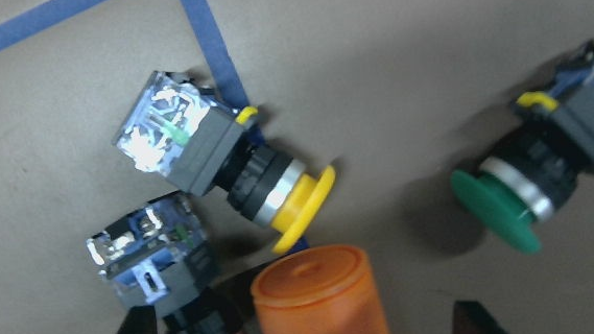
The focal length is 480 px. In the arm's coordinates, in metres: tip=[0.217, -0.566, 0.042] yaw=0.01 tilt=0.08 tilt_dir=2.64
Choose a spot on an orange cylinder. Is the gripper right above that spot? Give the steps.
Orange cylinder: pixel (316, 300)
Going straight down, the gripper lands at: (300, 312)
Offset right in the image ~ 0.005 m
Offset up in the image ~ 0.005 m
Image right, in the arm's axes = (cos(yaw), sin(yaw)) = (cos(0.01), sin(0.01)) = (1.000, 0.010)
Image up, in the arm's axes = (-sin(yaw), cos(yaw)) = (-0.010, 1.000)
Move = offset right * image right + offset up * image up = 0.005 * (1.000, 0.010) + 0.005 * (-0.010, 1.000) = (0.005, 0.005) m
Goal = tip + move = (0.217, -0.566) + (0.005, 0.005) = (0.222, -0.561) m
Length of the move = sqrt(0.005**2 + 0.005**2) = 0.007 m
Lined up (within 0.02 m)? 0.007 < 0.02, so yes
